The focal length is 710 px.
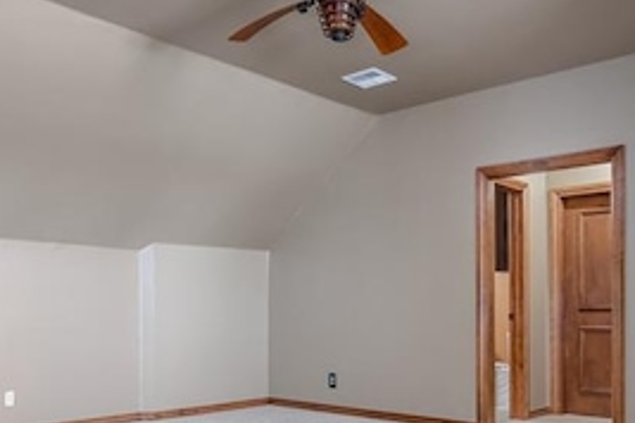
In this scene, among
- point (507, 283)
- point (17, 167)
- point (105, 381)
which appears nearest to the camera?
point (17, 167)

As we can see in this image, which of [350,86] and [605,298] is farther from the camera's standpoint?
[605,298]

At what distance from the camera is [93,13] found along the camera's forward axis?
4189 mm

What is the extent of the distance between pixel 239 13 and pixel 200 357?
3419mm

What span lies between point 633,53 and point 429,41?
1480 mm

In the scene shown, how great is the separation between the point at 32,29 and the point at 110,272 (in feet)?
7.94

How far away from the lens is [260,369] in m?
6.99

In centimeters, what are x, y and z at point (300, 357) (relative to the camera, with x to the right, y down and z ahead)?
(-17, 144, 679)

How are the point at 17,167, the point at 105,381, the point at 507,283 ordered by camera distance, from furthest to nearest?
1. the point at 507,283
2. the point at 105,381
3. the point at 17,167

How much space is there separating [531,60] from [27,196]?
3.72 m

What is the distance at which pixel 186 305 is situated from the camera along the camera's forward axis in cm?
644

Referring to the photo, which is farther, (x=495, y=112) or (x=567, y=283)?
(x=567, y=283)

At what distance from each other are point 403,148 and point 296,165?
946 millimetres

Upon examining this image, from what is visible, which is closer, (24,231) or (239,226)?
(24,231)

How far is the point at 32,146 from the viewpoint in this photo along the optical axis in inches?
190

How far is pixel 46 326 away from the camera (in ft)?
17.7

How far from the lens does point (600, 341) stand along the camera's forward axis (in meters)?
6.73

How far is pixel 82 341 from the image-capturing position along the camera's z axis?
221 inches

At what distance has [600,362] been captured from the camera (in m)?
6.69

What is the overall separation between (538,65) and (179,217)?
3.09 metres

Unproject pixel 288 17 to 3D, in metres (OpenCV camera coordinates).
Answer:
(-0.18, -1.12, 4.32)

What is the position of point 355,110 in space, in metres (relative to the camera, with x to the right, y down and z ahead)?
(0.31, -0.84, 6.28)

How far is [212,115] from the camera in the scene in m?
5.47
